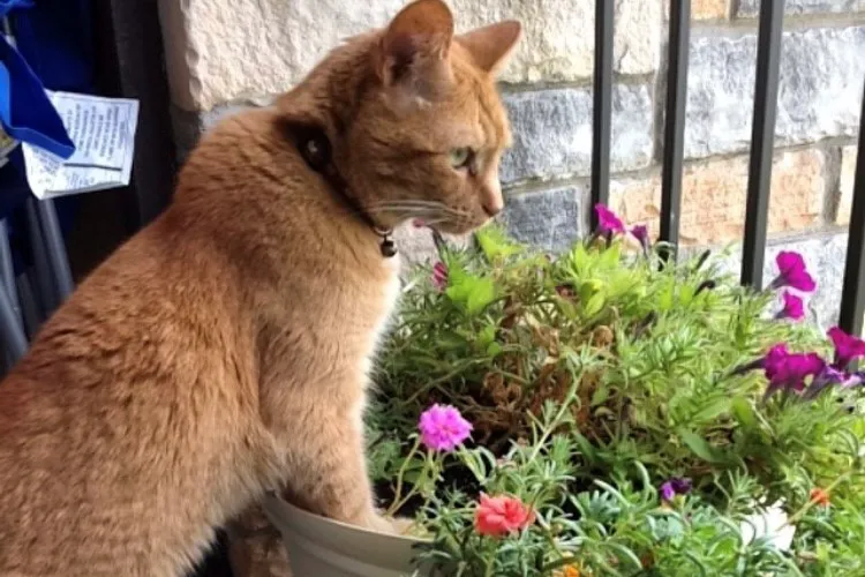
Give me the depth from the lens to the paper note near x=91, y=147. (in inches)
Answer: 53.7 inches
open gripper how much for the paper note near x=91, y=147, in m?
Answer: 0.104 metres
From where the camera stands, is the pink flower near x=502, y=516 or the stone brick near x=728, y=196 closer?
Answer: the pink flower
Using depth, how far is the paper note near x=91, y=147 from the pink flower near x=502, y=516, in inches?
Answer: 22.9 inches
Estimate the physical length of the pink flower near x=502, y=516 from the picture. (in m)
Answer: 0.038 metres
